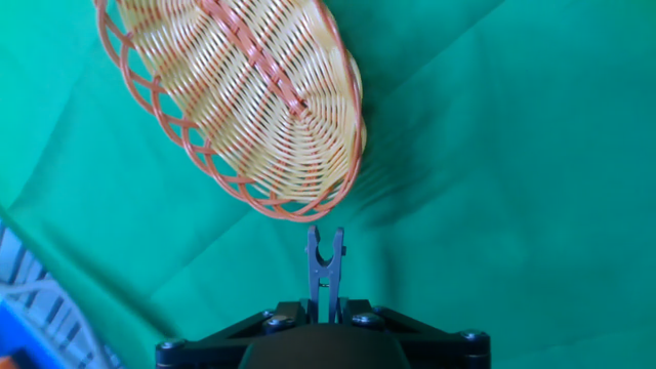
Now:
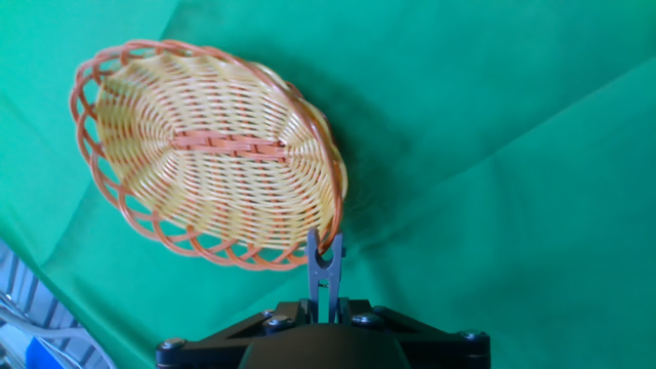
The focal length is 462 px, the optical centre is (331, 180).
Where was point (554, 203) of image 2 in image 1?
[535, 75]
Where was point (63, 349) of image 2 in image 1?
[29, 305]
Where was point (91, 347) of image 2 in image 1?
[59, 299]
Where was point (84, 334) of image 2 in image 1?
[52, 285]
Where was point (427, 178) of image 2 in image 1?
[409, 62]
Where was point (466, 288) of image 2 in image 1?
[445, 185]
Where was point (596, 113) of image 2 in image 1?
out of view
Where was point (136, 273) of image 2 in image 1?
[108, 208]
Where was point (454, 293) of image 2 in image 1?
[433, 192]
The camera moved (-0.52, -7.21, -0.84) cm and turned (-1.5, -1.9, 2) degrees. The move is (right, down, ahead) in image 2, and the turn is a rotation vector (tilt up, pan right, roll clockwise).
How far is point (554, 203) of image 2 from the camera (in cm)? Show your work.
Match in image 1: (535, 75)
Lens distortion: small
With the camera's turn undone = (535, 75) rotated by (1.5, 1.9, -2) degrees = (551, 53)
Parallax in y = 53 − 203 = -150 px
Pixels from centre = 53 − 180 = -127 px
Depth = (focal length × move down − pixels from centre × move ahead) / parallax = (462 × (-7.21) − (-127) × (-0.84)) / (-150) = (-3331.02 − 106.68) / (-150) = -3437.7 / (-150) = 22.9 cm
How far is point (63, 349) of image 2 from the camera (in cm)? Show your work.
Match in image 1: (29, 305)
Lens distortion: small
With the camera's turn undone = (29, 305) rotated by (1.5, 1.9, -2) degrees = (57, 300)
Parallax in y = 300 − 349 = -49 px
Pixels from centre = 300 − 180 = 120 px
Depth = (focal length × move down − pixels from centre × move ahead) / parallax = (462 × (-7.21) − 120 × (-0.84)) / (-49) = (-3331.02 − (-100.8)) / (-49) = -3230.22 / (-49) = 65.9 cm
